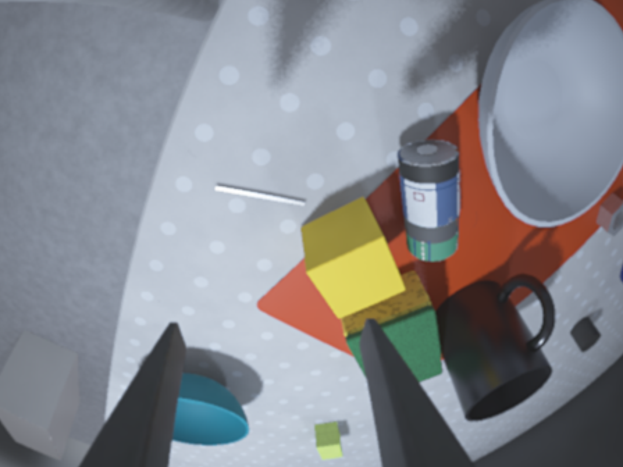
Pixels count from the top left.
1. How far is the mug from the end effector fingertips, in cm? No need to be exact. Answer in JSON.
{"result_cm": 18}
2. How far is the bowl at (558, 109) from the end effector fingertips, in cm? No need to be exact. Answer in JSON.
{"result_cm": 22}
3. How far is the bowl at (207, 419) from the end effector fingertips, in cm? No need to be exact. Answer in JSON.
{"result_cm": 29}
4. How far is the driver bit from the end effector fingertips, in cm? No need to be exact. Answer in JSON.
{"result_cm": 10}
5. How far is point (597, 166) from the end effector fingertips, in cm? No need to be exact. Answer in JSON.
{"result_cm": 23}
